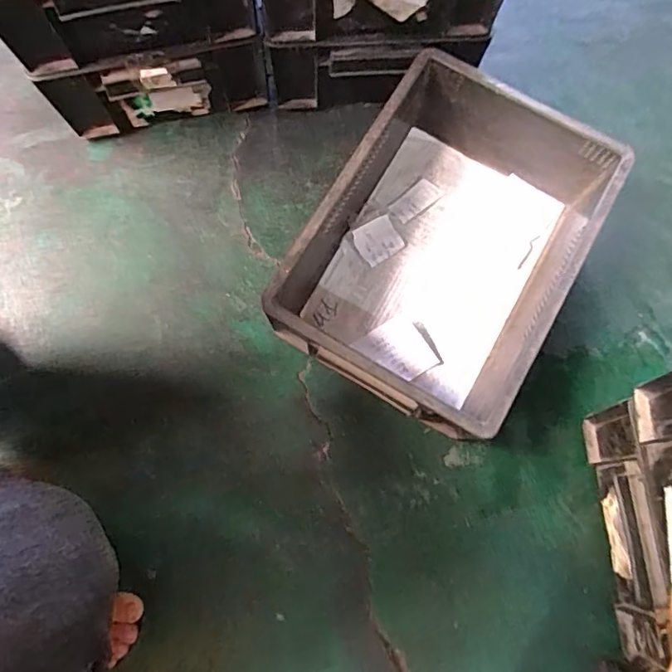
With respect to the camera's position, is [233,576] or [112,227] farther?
[112,227]

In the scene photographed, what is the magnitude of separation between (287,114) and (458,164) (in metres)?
0.223

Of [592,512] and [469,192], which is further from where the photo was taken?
[469,192]

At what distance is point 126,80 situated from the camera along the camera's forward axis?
1.810 ft

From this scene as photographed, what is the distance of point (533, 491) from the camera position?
560mm

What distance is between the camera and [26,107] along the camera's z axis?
64.4 cm

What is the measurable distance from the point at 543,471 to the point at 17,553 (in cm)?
50.5

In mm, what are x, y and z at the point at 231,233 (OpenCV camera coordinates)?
(-124, -122, 622)

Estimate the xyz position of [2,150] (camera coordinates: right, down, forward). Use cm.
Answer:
(-40.4, -22.5, 63.6)

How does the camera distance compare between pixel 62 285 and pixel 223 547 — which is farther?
pixel 62 285

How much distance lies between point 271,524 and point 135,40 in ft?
1.667

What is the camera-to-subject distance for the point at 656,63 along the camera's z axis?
0.700 m

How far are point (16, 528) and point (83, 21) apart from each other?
0.457 metres

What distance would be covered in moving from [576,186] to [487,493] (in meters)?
0.363

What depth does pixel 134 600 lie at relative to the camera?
513mm

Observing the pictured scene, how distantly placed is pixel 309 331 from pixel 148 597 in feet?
1.026

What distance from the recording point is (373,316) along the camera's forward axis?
1.965 ft

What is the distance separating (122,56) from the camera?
1.731 feet

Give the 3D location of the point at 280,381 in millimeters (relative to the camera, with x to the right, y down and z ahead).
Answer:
(-63, 51, 586)

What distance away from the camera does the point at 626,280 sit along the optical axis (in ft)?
2.010

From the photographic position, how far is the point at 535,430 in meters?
0.582
